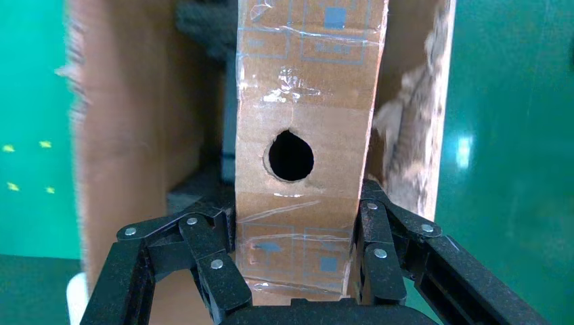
Query: What's the z-distance of the surface at [20, 95] from the camera, in centimetres? Format: JSON
Result: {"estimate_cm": 43.7}
Query: Which is nearer to us in this shot, the surface at [26, 236] or the surface at [17, 17]? Format: JSON
Result: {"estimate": "surface at [17, 17]"}
Query: How far into the scene is the surface at [30, 144], counting from the camera, in centimetres? Format: JSON
Result: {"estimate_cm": 45.5}
Query: Depth reading at the surface at [64, 212], in centimetres? Format: JSON
Result: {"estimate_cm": 48.0}
Query: Guess how far the surface at [56, 101] is from the lens. (Unit: centimetres) Format: JSON
Result: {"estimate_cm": 43.7}
Query: So how far away from us is the surface at [71, 156] in this picture, in centimetres? Format: JSON
Result: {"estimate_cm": 46.0}
